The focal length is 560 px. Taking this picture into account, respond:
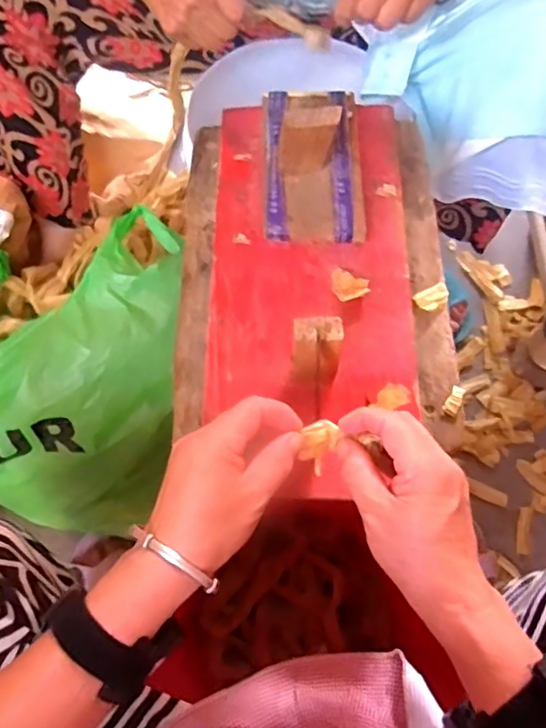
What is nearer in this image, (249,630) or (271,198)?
(249,630)

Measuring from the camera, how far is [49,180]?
31.25 inches

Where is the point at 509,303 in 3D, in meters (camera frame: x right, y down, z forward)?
(0.396, -0.102, 0.936)

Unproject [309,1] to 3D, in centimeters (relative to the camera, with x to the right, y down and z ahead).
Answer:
(4.4, -43.3, 66.6)

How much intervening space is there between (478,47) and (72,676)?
0.688 meters

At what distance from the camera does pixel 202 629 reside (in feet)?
1.409

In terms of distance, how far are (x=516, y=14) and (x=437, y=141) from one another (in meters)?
0.144

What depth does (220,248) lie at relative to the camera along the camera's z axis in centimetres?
48.6

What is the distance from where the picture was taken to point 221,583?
0.440m

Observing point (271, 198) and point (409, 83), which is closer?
point (271, 198)

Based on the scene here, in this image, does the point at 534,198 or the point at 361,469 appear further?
the point at 534,198

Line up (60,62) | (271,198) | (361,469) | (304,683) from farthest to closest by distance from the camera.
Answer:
(60,62) → (271,198) → (304,683) → (361,469)

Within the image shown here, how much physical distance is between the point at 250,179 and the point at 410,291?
18.1 cm

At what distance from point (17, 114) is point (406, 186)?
1.770ft

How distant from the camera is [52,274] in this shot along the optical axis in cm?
82.7

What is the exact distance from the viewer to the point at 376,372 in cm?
44.1

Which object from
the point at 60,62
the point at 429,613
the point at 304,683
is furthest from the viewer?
the point at 60,62

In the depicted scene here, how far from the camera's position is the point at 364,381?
1.437ft

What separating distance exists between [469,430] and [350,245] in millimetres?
460

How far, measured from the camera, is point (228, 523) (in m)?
0.315

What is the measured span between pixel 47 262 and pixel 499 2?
66.2 centimetres

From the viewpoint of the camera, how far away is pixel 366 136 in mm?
522

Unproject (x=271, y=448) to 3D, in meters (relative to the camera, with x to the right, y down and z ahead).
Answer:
(-0.001, 0.052, 0.341)
